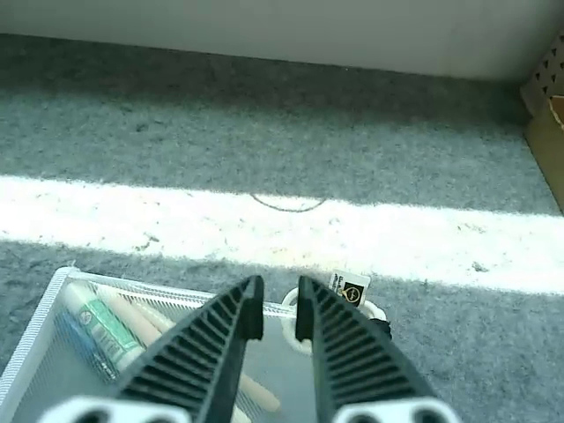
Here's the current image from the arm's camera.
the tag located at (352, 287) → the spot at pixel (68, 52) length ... 404 mm
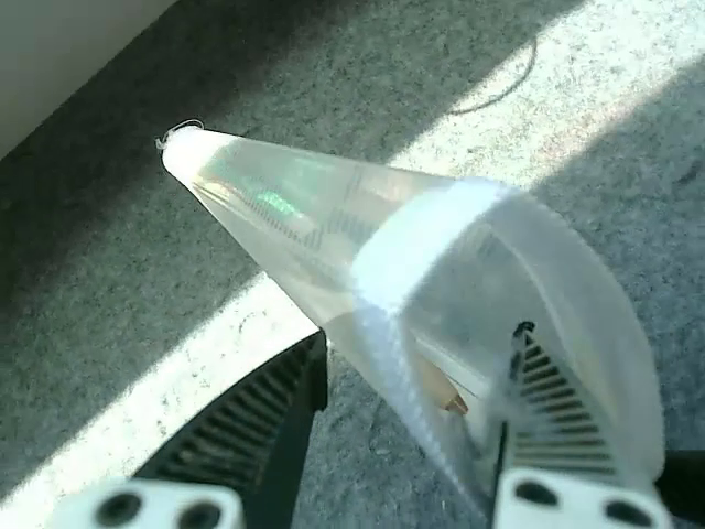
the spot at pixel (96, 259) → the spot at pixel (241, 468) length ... 294 mm
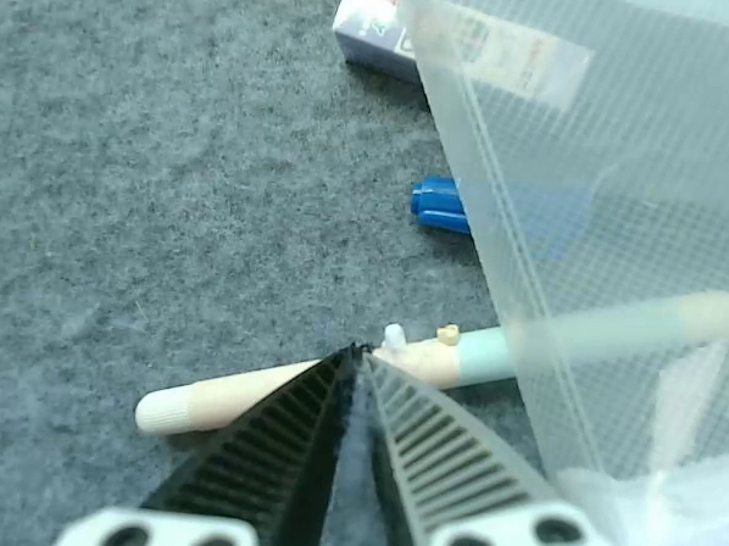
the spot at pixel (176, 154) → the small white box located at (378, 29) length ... 63 mm
